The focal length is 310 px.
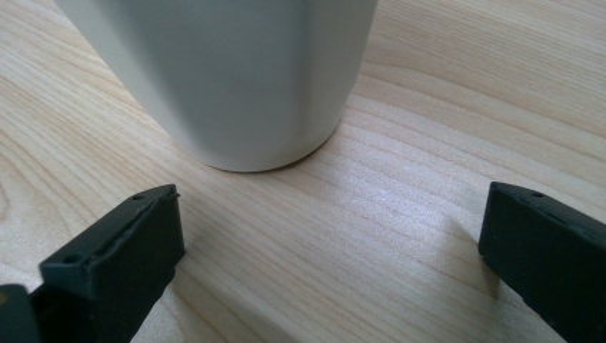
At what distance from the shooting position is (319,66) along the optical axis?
0.072 meters

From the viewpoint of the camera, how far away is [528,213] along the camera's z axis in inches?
2.67

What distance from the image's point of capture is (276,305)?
3.54 inches

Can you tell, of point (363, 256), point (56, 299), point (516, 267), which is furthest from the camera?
point (363, 256)

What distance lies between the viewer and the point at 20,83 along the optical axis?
12.8 centimetres

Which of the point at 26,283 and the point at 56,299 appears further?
the point at 26,283

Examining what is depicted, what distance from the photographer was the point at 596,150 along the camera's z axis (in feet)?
0.373

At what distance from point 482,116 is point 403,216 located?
0.055 meters

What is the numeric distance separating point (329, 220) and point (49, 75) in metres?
0.132

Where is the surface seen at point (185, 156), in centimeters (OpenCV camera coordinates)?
(-4.2, -0.5, 11.2)

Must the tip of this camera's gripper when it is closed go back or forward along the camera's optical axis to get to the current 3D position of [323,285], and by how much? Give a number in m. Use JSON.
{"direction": "back", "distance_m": 0.020}

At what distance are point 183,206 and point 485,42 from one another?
145 millimetres

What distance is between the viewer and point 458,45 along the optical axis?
138 mm

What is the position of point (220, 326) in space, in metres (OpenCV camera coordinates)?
(-0.023, 0.044, 0.087)

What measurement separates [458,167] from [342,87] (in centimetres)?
5.3

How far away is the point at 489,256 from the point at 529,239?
0.058 feet

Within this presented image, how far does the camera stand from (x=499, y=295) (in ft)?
0.299

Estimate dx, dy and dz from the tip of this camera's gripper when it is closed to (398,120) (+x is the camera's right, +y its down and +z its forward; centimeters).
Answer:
(2.8, -2.6, 0.7)

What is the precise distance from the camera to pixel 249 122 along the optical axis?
80 millimetres

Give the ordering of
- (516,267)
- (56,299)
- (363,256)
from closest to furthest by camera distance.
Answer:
(56,299) < (516,267) < (363,256)

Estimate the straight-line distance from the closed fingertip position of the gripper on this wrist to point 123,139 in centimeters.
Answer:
7.8

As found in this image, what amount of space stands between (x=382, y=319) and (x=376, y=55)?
105 mm

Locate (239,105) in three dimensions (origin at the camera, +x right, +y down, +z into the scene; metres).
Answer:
(-0.015, -0.016, 0.073)

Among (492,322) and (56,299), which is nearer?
(56,299)

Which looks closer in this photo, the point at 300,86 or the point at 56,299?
the point at 56,299

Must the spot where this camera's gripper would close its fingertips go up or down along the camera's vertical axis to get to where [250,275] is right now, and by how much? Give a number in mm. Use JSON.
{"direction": "down", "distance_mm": 25}

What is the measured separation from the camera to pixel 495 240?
0.078 m
